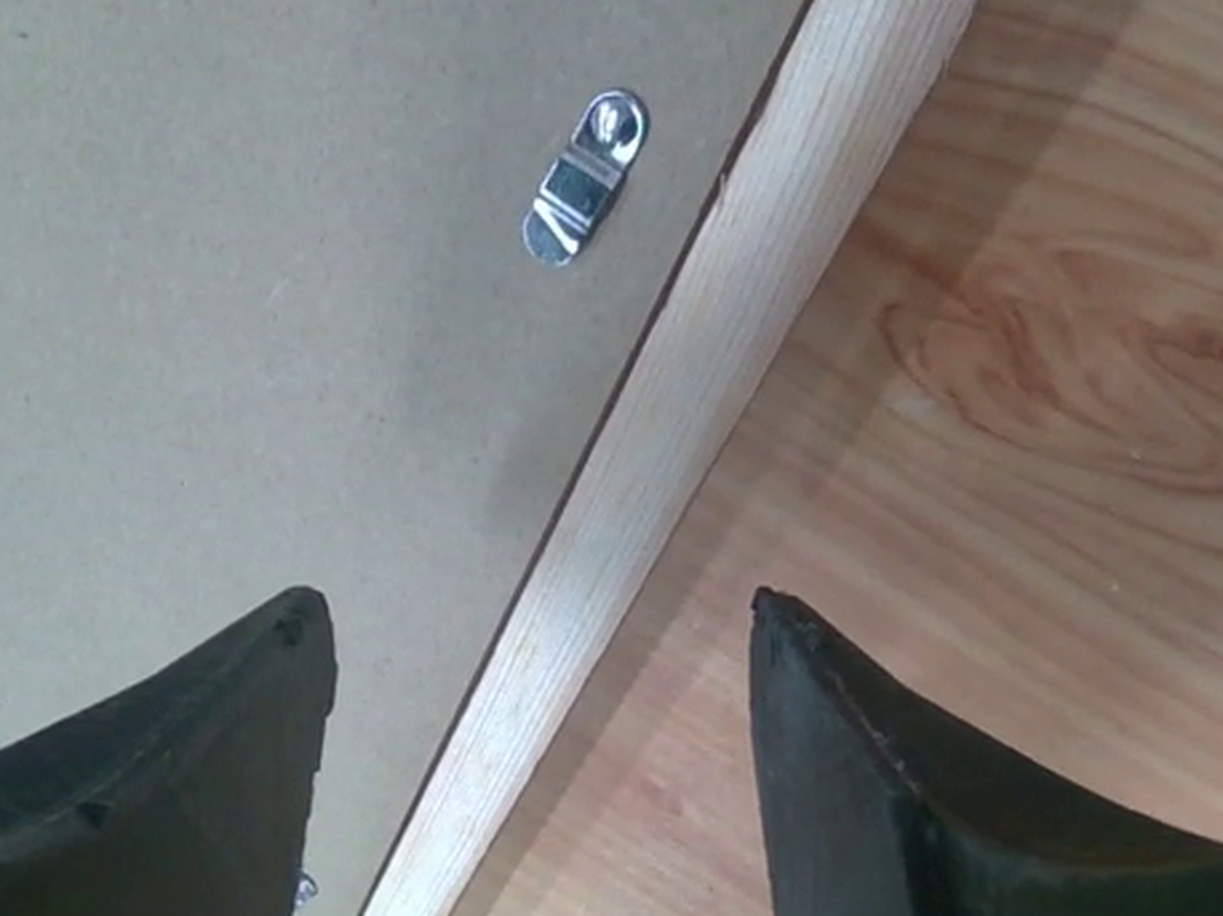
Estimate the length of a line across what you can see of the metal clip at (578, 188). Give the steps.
Physical span ≈ 2.5 cm
Edge pixels: (537, 256), (636, 97)
Apparent span = √((636 - 537)² + (256 - 97)²) = 187 px
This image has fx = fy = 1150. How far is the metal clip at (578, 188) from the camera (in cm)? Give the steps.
Depth = focal length · physical span / apparent span = 1150 · 2.5 / 187 = 15.4 cm
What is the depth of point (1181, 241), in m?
0.126
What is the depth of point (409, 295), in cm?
17.0
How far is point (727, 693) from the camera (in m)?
0.183
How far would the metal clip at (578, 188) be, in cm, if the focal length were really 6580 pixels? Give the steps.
Depth = focal length · physical span / apparent span = 6580 · 2.5 / 187 = 88.0 cm
